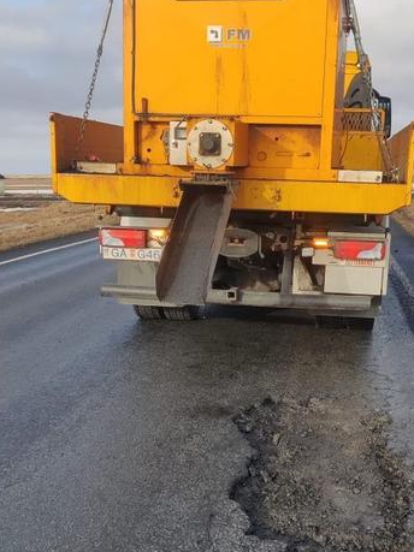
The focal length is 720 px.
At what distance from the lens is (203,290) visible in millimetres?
6454

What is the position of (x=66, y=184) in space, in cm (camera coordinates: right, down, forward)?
(-139, -90, 743)

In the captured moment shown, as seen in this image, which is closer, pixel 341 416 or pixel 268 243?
pixel 341 416

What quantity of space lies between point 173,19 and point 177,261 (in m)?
2.61

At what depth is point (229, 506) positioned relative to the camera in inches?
145

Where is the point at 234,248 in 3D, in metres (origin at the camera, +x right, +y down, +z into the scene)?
(0.27, -0.27, 7.29)

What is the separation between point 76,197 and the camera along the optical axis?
7424 millimetres

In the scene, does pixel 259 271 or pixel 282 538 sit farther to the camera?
pixel 259 271

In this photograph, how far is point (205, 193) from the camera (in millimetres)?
6832

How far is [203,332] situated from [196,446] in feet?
10.7

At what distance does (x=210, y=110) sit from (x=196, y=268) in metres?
1.83

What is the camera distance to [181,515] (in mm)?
3596

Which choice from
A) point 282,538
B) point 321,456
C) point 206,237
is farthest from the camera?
point 206,237

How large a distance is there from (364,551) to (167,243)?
12.7 feet

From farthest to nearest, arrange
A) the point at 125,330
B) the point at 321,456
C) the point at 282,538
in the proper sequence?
the point at 125,330, the point at 321,456, the point at 282,538

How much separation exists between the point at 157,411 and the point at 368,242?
9.31 feet

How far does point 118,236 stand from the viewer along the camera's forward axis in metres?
7.42

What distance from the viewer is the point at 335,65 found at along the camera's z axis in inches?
288

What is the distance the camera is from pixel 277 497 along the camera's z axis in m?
3.82

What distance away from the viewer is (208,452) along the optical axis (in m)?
4.44

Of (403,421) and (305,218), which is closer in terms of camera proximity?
(403,421)

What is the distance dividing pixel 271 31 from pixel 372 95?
8.33 feet

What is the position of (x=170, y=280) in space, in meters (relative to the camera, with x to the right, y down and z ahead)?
(-0.33, 0.05, 6.64)
